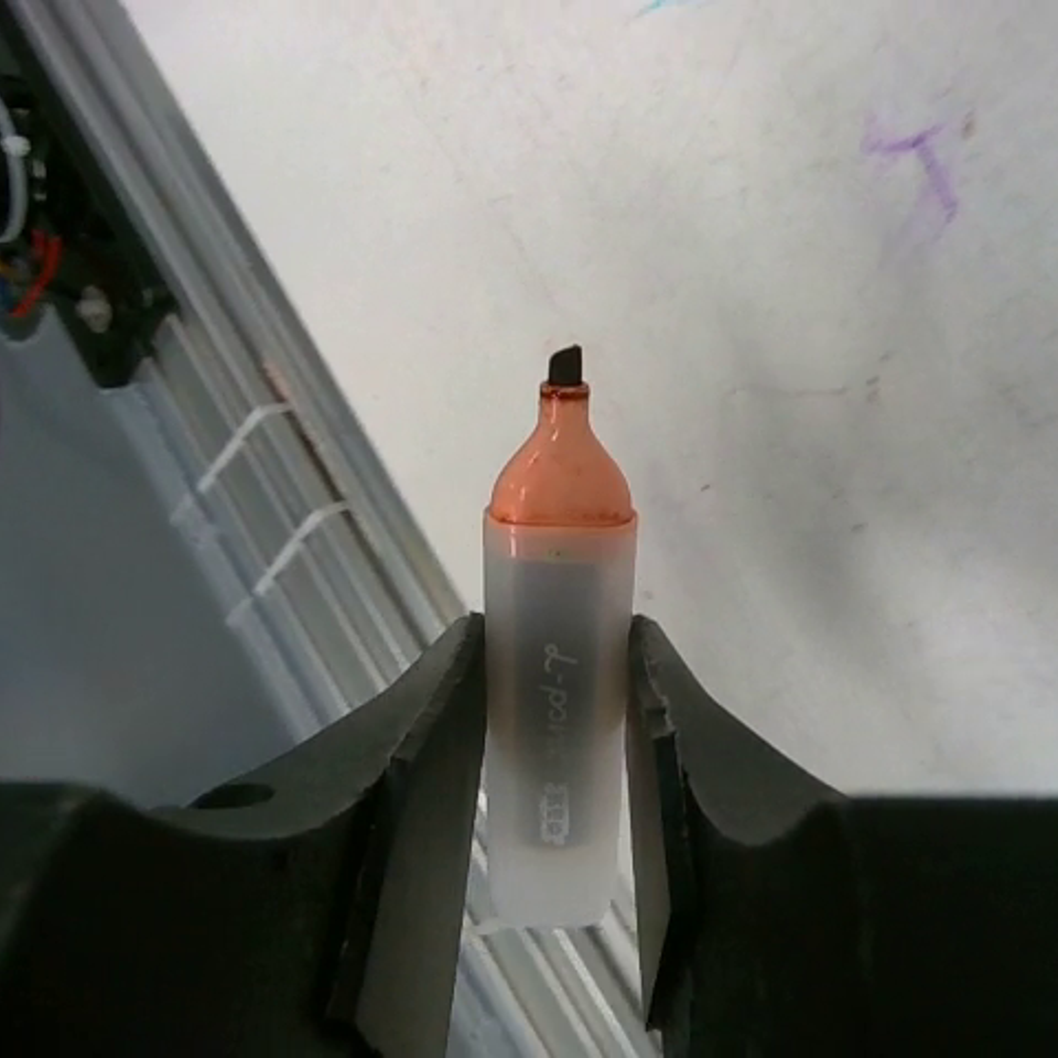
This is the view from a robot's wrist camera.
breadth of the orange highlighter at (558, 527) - 2.2 centimeters
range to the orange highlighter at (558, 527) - 12.7 centimeters
